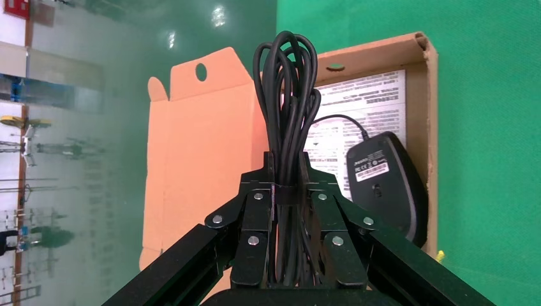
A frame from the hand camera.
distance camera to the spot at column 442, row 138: 22.2 cm
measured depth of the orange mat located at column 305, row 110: No orange mat in this image
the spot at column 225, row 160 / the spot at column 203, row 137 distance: 5.6 cm
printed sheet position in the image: column 366, row 102
